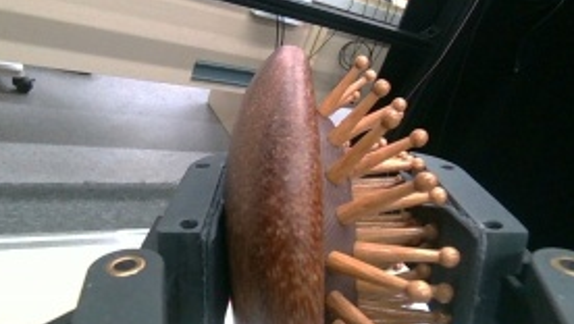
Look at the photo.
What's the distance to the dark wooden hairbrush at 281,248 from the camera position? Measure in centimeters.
7.3 centimeters
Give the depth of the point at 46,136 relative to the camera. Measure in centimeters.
143.3 centimeters
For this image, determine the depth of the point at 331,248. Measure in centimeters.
9.0 centimeters
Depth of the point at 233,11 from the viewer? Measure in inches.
50.8 inches
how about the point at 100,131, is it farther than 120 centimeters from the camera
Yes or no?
yes
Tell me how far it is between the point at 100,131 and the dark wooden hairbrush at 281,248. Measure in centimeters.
163.4 centimeters
